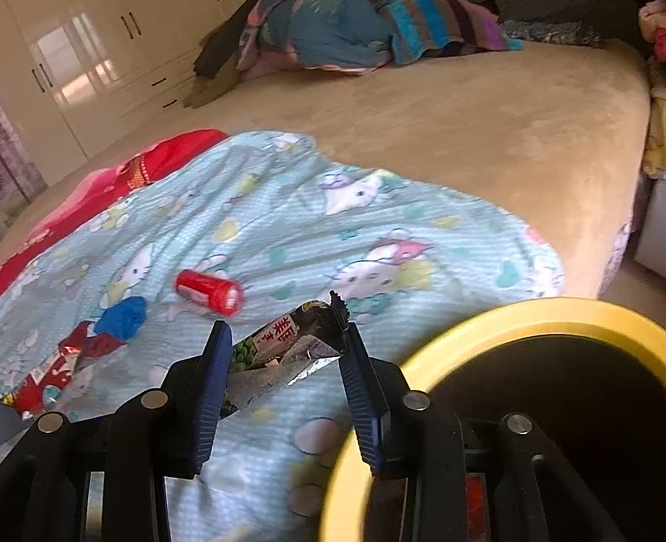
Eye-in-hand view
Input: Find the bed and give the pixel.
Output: (x=461, y=126)
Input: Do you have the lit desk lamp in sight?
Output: no
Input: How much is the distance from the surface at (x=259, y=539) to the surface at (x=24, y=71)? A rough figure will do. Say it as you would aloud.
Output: two hundred ninety-seven centimetres
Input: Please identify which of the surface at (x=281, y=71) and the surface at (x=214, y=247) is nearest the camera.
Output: the surface at (x=214, y=247)
